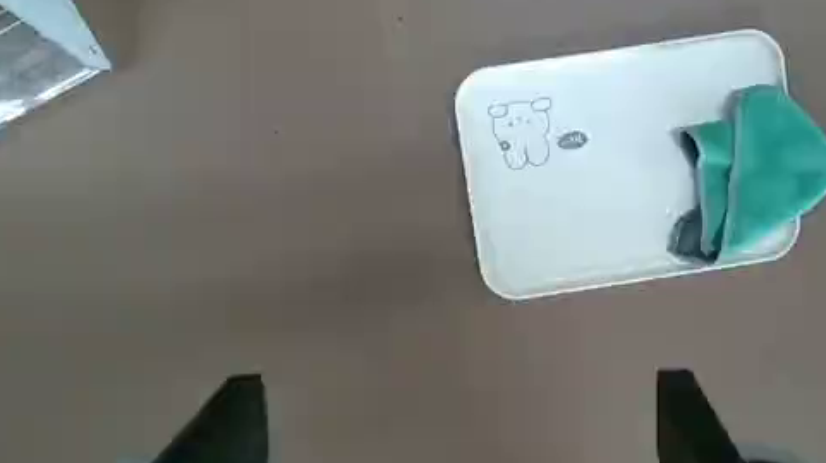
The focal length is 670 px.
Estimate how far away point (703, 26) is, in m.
0.62
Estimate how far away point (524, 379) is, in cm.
64.8
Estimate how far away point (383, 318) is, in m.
0.64
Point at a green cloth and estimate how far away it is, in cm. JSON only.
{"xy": [766, 162], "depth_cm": 59.3}
